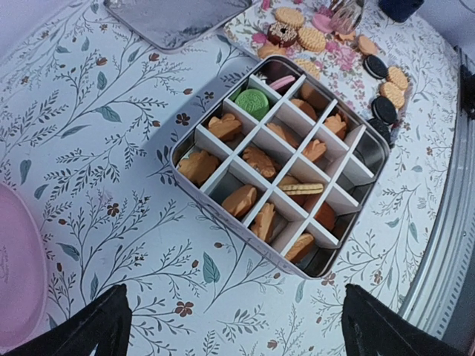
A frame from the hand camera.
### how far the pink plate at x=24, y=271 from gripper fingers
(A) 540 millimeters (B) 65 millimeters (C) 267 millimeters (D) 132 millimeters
(C)

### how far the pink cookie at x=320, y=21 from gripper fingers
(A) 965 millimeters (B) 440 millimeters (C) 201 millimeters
(B)

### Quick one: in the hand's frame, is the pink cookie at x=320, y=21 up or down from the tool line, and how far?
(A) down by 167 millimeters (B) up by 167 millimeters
(B)

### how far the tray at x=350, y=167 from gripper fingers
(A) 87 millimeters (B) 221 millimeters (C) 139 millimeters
(B)

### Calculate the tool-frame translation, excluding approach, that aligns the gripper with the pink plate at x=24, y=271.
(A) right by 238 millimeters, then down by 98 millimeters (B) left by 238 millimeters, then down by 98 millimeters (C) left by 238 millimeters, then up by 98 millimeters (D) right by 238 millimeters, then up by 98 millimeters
(B)

